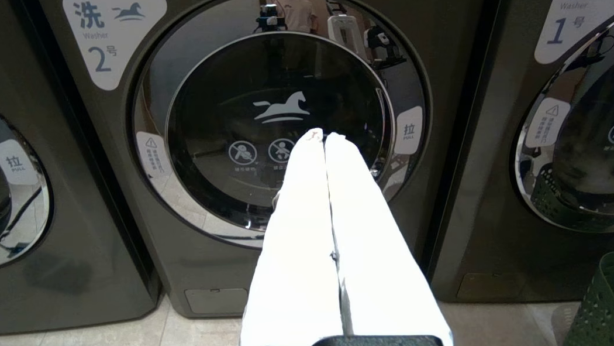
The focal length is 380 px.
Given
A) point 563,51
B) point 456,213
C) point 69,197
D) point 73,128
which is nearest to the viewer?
point 563,51

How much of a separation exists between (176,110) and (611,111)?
76.7 centimetres

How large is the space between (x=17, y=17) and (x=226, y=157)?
0.39 metres

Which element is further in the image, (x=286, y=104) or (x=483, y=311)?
(x=483, y=311)

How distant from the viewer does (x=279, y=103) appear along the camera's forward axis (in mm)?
666

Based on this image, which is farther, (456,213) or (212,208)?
(456,213)

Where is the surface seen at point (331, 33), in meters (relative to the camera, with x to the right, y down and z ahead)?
(0.037, -0.216, 0.593)

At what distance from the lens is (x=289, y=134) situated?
0.70 meters

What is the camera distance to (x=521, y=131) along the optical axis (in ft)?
2.35

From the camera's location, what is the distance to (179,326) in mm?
1037

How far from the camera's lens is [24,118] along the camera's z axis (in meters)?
0.64

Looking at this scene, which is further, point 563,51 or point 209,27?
point 563,51

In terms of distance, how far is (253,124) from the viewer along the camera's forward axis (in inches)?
26.95

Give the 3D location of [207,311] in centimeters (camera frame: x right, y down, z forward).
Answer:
(-26.9, 37.3, 101.7)

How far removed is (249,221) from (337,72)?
1.177 feet

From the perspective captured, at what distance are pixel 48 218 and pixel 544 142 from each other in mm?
999

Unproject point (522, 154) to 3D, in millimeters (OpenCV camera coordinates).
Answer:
(409, -35, 746)

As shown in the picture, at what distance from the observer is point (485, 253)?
93.6cm

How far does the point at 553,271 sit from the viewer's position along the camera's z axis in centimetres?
97.4

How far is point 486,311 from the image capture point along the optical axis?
3.442 feet

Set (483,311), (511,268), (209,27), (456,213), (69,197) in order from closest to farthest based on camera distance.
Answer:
(209,27) → (69,197) → (456,213) → (511,268) → (483,311)

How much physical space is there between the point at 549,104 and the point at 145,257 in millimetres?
961

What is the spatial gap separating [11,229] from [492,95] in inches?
39.16
